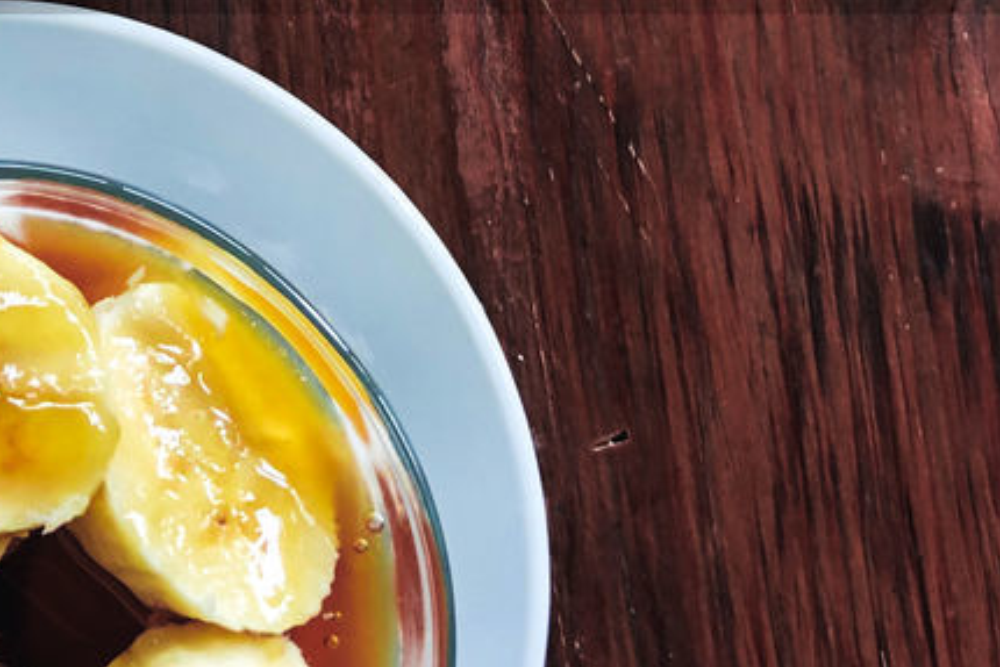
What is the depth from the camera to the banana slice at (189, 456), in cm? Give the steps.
Edge pixels: (200, 287), (200, 622)
True span across the view ~ 4.0 cm
Span in the image = 622 - 287 = 335 px
Focal length ~ 4570 px
Distance = focal length * true span / span in the image = 4570 * 4.0 / 335 = 54.6 cm
